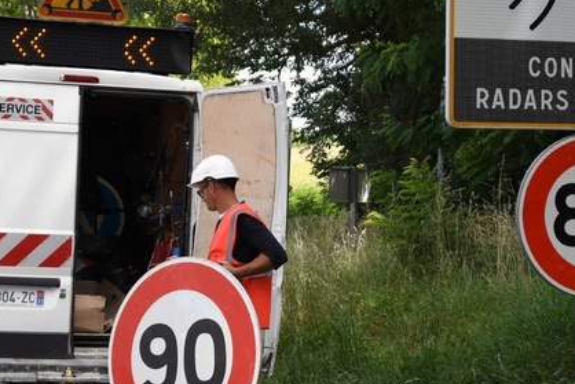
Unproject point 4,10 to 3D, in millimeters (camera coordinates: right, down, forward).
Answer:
(-10628, -6828, 43742)

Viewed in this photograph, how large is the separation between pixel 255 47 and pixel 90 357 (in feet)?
51.4

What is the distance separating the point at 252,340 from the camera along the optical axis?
14.9 ft

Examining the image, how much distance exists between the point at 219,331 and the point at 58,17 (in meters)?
5.73

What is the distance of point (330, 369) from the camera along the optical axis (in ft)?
26.0

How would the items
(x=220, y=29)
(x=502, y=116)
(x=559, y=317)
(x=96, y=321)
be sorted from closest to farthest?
(x=502, y=116)
(x=559, y=317)
(x=96, y=321)
(x=220, y=29)

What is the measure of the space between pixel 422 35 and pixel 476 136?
50.8 inches

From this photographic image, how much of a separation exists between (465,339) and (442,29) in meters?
4.08

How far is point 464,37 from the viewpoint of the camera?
183 inches

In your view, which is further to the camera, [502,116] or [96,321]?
[96,321]

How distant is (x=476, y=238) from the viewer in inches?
430

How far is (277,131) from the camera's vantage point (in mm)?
8029

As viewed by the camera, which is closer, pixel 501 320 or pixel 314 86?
pixel 501 320

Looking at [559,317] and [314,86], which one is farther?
[314,86]

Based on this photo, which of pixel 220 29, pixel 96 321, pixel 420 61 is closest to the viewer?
pixel 96 321

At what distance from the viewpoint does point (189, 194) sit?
28.6 feet

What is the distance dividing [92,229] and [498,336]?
5.09 metres

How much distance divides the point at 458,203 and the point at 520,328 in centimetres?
539

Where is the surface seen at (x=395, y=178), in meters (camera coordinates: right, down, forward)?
(1.36, -0.17, 14.39)

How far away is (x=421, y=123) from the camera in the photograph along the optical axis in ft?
38.9

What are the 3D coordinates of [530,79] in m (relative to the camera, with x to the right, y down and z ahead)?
(1.00, -0.46, 4.67)

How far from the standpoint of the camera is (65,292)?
780cm

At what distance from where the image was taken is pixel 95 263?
34.2ft
